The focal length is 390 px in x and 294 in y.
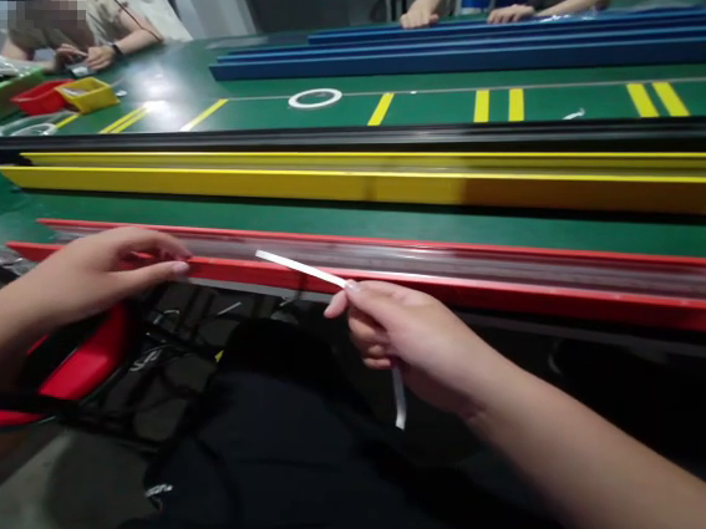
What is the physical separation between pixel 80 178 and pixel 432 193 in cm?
54.7

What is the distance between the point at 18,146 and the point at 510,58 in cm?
99.5

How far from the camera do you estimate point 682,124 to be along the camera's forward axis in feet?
1.754

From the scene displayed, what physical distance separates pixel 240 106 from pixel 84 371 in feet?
2.333

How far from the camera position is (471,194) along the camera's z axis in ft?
1.439

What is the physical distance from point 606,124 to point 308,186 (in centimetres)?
44.0

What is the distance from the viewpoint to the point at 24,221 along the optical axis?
56.7 centimetres

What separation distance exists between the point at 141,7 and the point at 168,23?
132 millimetres

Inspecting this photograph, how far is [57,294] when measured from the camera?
0.850 ft

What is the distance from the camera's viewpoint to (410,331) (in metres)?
0.257

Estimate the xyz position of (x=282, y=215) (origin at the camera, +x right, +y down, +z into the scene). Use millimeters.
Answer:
(-91, -85, 484)

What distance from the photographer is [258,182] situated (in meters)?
0.487

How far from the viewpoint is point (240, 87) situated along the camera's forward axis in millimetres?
851

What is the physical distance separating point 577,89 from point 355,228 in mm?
536

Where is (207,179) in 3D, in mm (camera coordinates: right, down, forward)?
(-201, -157, 508)

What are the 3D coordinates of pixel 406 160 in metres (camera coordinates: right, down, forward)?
(0.067, -0.178, 0.487)

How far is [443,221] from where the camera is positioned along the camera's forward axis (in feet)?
1.461

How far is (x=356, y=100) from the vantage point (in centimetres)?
72.3
